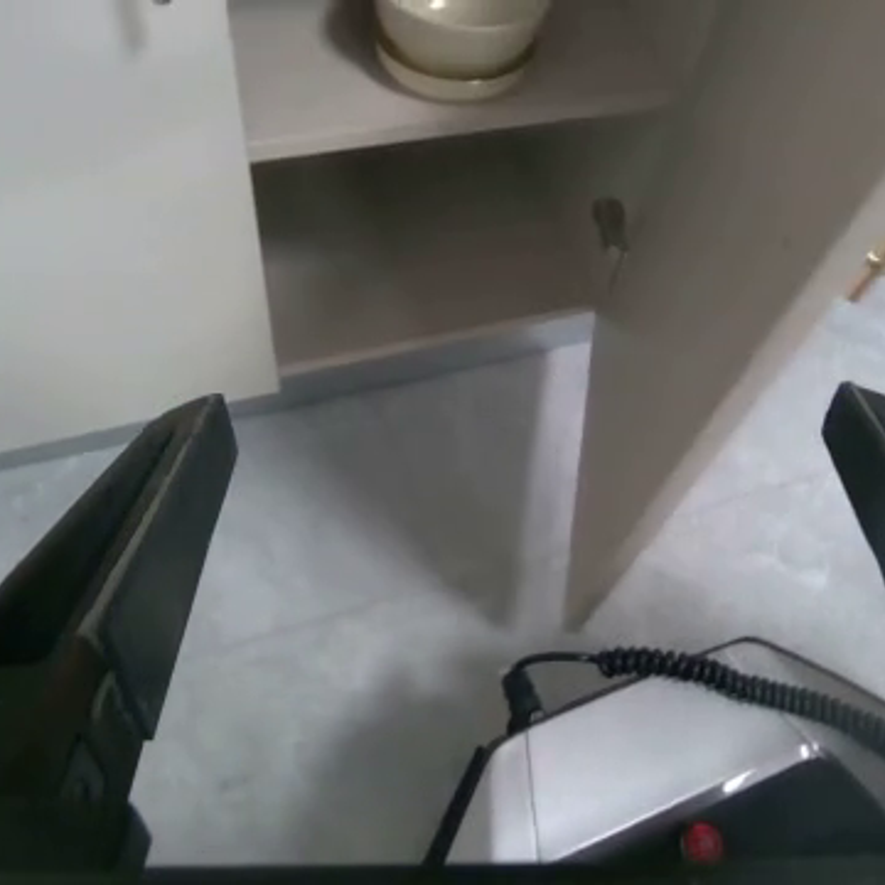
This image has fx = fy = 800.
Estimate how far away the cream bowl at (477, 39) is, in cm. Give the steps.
True span ≈ 11.2 cm
Endpoints: (389, 39), (532, 39)
Span in the image = 532 - 389 = 143 px
Depth = focal length * true span / span in the image = 800 * 11.2 / 143 = 62.7 cm
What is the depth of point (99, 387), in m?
0.752
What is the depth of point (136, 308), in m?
0.683
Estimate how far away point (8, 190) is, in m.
0.546
